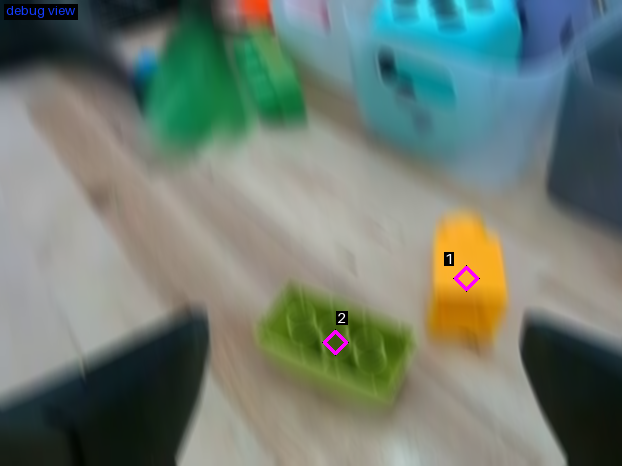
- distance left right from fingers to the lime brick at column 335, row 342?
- 0.006 metres left
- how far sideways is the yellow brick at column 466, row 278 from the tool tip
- 0.051 metres right
